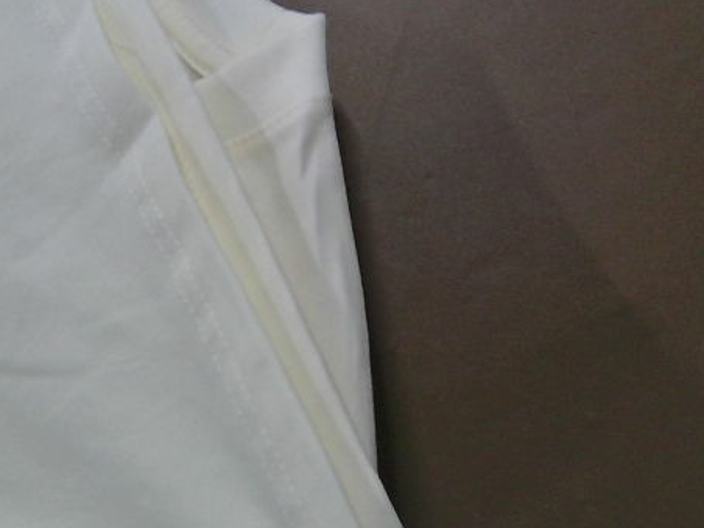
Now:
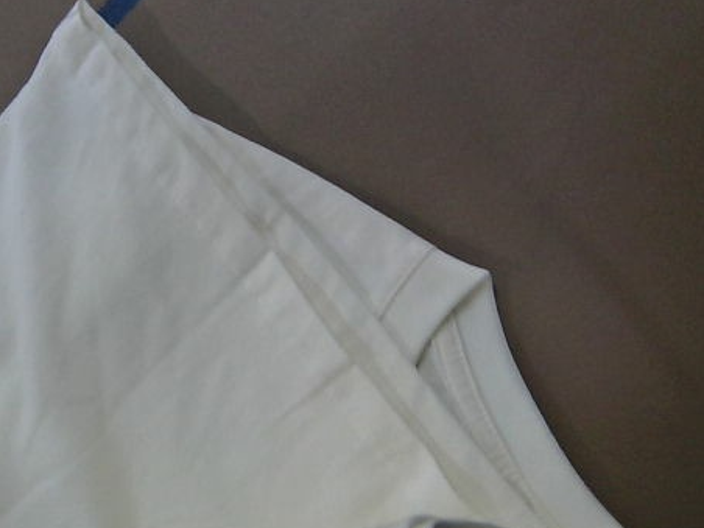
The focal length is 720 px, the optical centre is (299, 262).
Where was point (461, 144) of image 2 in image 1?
out of view
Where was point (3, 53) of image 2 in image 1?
out of view
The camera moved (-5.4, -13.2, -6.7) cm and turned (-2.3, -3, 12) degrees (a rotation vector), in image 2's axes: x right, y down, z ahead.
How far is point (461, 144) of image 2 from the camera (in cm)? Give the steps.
Match in image 1: out of view, so can't triangulate
Estimated depth ≈ 26.7 cm
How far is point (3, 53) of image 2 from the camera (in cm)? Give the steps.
Match in image 1: out of view, so can't triangulate
Estimated depth ≈ 30.7 cm
